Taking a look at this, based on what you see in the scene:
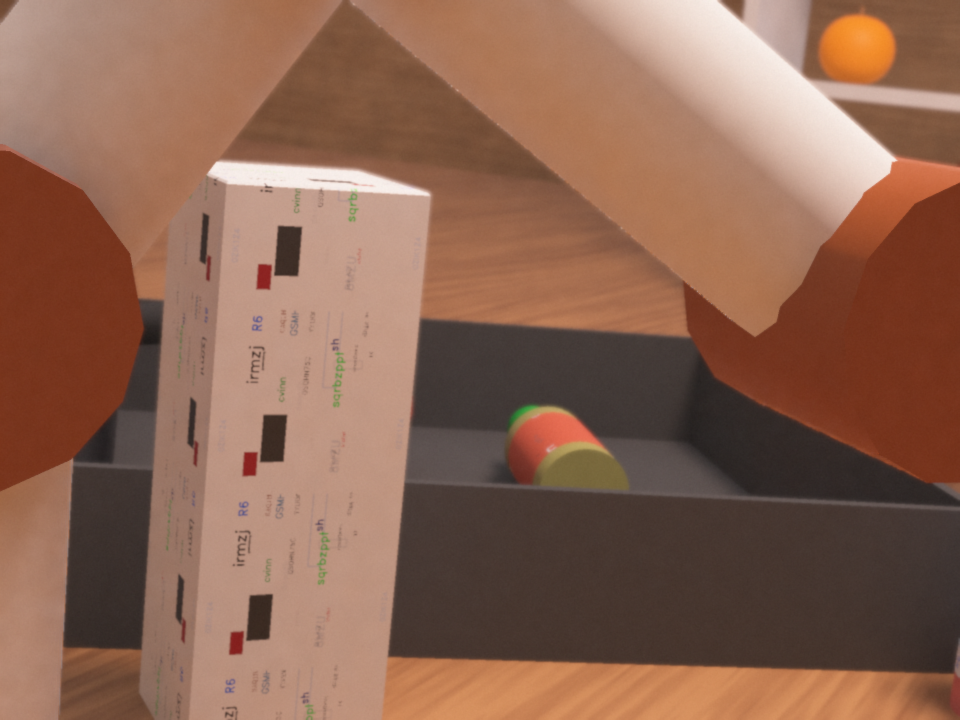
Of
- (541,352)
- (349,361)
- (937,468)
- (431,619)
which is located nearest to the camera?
(937,468)

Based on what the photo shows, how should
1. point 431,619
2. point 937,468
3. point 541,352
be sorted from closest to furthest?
point 937,468 → point 431,619 → point 541,352

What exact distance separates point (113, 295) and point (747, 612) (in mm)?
388

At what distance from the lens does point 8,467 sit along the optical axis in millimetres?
379

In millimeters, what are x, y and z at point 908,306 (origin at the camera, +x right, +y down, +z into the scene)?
(108, -14, 405)

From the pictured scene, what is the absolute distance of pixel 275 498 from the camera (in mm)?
533

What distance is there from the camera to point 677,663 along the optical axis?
2.249 ft

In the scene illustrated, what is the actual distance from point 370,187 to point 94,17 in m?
0.161

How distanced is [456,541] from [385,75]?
2.873 meters

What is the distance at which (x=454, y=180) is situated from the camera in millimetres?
3094

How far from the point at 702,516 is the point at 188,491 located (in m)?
0.235

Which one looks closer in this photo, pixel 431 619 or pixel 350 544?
pixel 350 544

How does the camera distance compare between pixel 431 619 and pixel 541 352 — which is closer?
pixel 431 619

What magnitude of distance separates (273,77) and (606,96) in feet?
0.280

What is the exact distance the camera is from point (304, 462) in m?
0.534

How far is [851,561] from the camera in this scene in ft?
2.263

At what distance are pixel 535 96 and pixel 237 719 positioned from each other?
9.88 inches

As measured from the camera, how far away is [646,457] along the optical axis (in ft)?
3.395

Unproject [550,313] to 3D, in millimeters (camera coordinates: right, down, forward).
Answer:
(70, -46, 1599)

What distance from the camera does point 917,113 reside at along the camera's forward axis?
2.942 meters

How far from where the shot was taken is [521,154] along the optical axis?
10.882 feet

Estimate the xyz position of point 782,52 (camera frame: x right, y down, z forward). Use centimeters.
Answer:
(33.9, -34.4, 179.3)

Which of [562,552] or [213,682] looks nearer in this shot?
[213,682]
